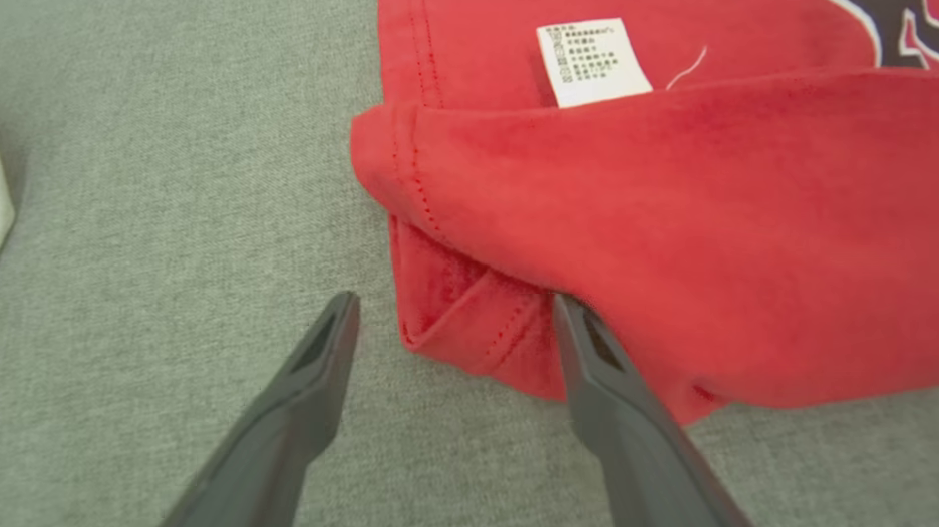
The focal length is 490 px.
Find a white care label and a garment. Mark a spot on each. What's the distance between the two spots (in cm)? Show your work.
White care label: pixel (589, 60), depth ~ 13.5 cm
Garment: pixel (812, 212), depth ~ 11.0 cm
Gap across the image ~ 6.3 cm
Depth gap = 13.5 - 11.0 = 2.5 cm
Total distance = sqrt(gap across the image**2 + depth gap**2) = sqrt(6.3**2 + 2.5**2) = 6.8 cm
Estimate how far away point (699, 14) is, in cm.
15.7
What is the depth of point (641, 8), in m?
0.16
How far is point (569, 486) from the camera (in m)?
0.11
